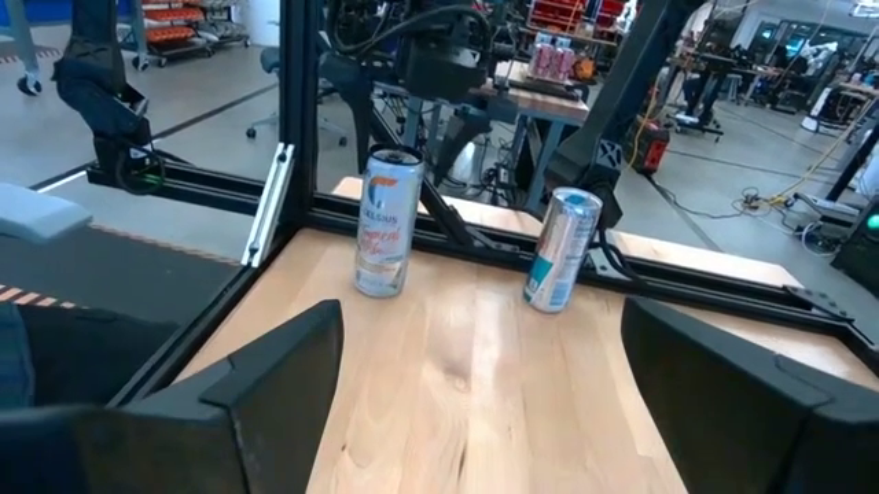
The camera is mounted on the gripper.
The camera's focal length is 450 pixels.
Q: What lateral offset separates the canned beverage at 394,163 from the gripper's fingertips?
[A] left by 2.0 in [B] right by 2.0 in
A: [A]
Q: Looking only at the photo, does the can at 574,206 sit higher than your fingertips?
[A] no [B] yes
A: [B]
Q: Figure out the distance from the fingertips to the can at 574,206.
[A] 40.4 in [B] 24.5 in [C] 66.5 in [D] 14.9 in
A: [D]
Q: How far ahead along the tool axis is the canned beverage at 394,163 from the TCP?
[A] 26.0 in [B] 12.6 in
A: [B]
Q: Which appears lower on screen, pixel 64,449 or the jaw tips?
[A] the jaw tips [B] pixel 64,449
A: [B]
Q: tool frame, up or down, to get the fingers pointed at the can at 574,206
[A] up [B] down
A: [B]
